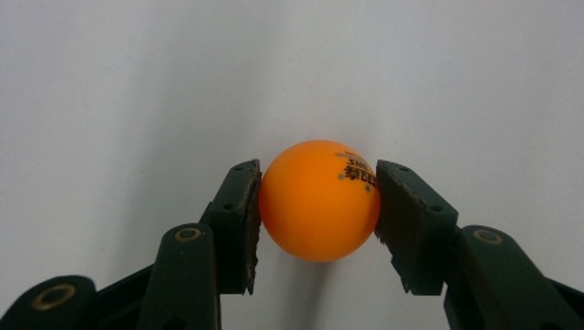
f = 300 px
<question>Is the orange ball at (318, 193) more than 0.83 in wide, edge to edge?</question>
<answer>Yes.</answer>
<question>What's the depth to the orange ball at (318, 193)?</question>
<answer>7.6 cm.</answer>
